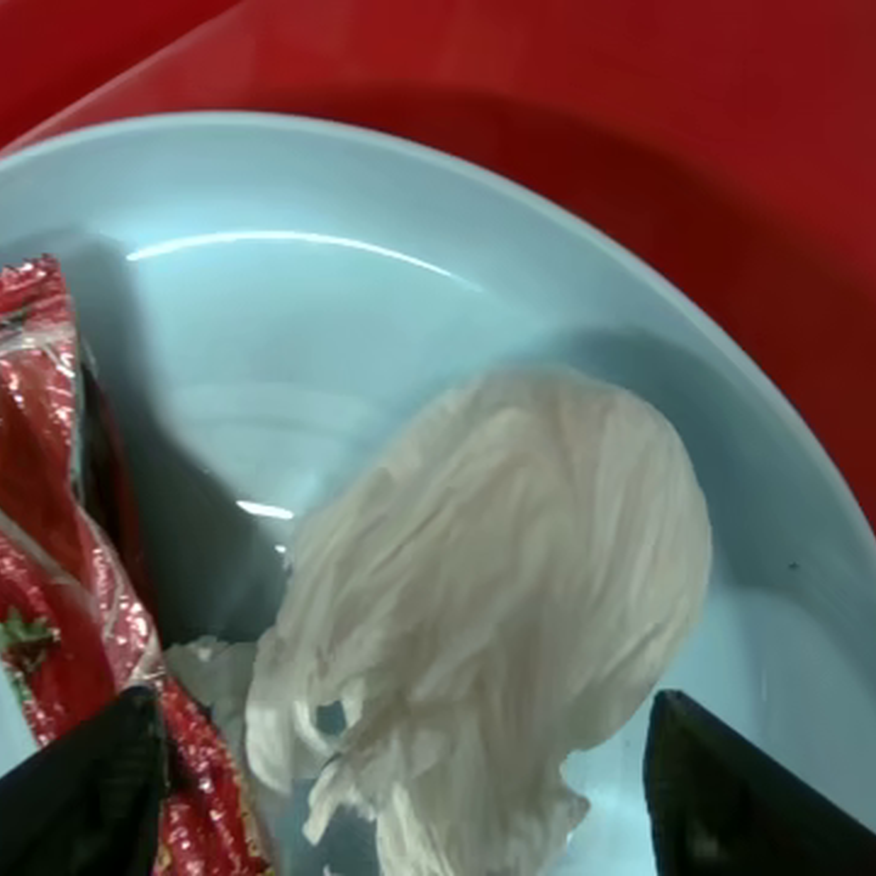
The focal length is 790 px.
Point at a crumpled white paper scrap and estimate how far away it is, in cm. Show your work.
Position in the image: (485, 597)
Edges: (338, 492), (596, 746)
Size in the image = √((596 - 338)² + (746 - 492)²) = 362 px
Physical size ≈ 4.8 cm
Depth = focal length · physical size / size in the image = 790 · 4.8 / 362 = 10.5 cm
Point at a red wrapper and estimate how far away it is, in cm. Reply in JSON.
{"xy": [35, 548], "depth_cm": 12.1}
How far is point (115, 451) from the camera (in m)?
0.125
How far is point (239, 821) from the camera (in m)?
0.113
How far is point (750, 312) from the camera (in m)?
0.106
